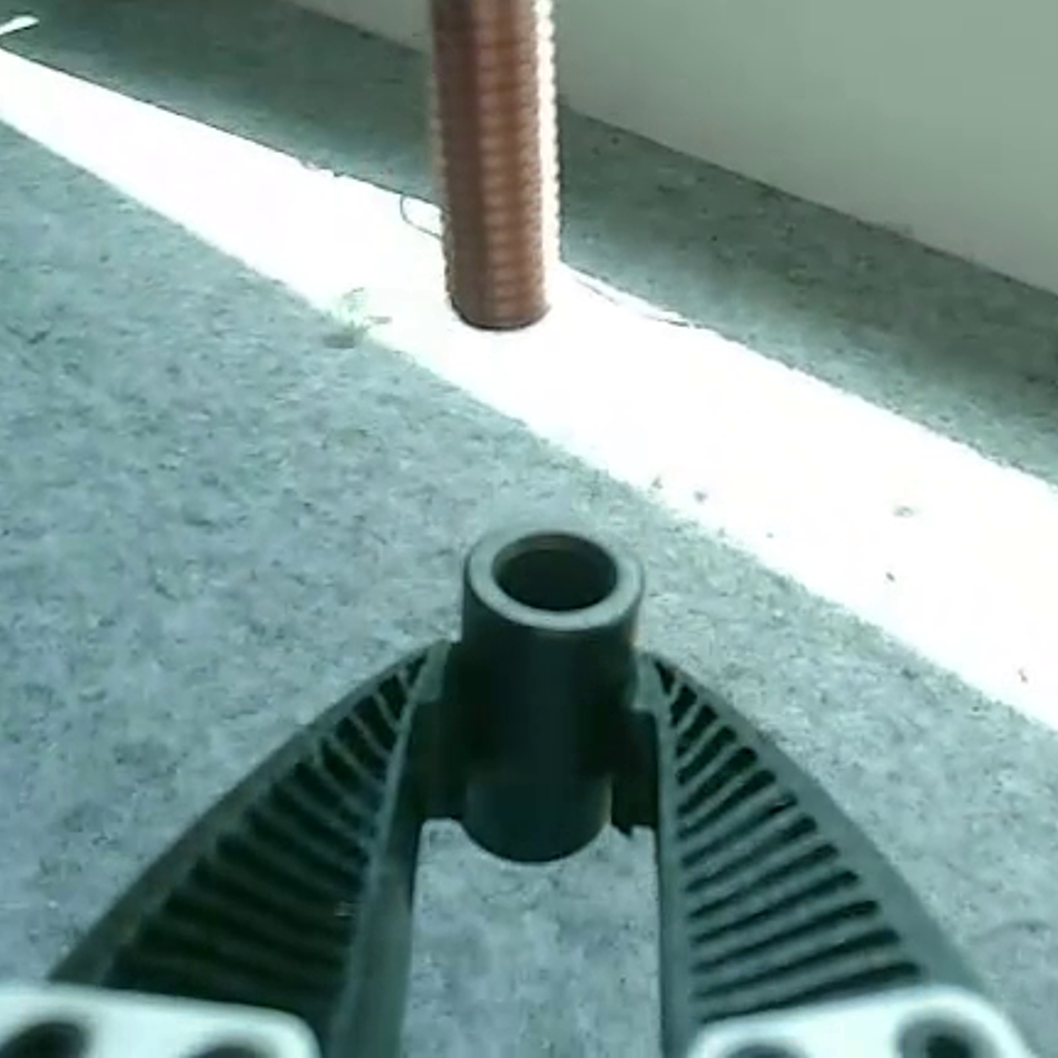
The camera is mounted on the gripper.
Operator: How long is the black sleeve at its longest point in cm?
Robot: My estimate is 4cm.
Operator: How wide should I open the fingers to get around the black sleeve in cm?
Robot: I'd put it at 2cm.
